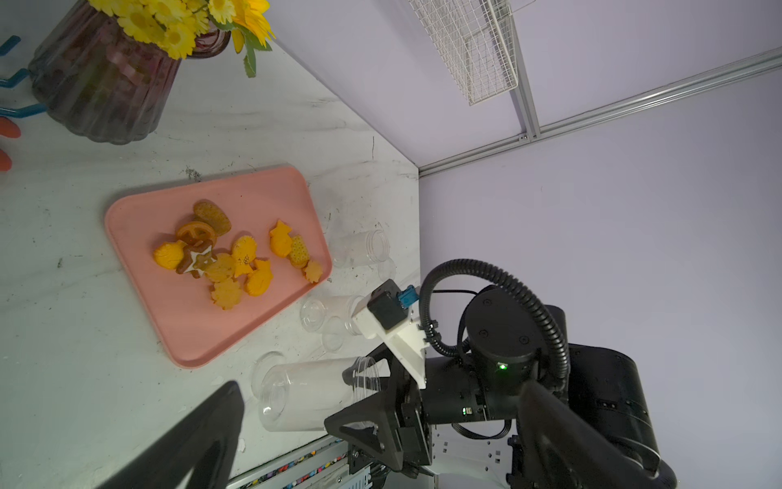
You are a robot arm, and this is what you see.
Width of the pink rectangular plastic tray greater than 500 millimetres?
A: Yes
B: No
B
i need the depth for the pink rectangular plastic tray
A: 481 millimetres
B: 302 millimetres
A
